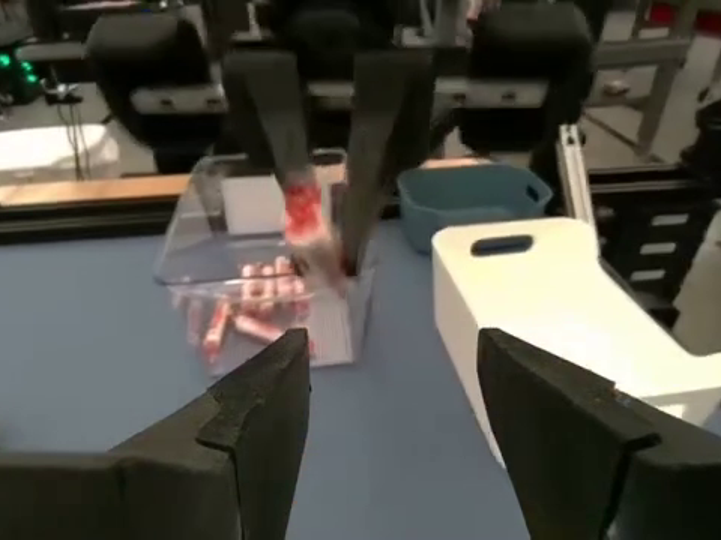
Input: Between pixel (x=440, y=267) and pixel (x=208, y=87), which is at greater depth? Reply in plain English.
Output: It's pixel (x=440, y=267).
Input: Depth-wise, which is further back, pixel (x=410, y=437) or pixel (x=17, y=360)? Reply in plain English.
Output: I'd go with pixel (x=17, y=360).
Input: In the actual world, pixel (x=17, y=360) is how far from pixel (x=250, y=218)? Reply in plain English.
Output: That's roughly 10.1 inches.
